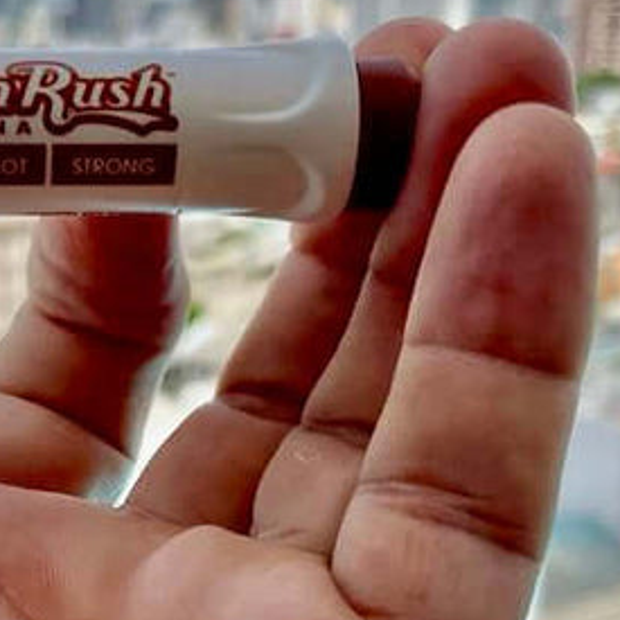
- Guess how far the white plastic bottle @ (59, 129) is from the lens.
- 204 mm
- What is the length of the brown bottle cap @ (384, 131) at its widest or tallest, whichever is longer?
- 18 mm
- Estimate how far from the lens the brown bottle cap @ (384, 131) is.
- 202 mm
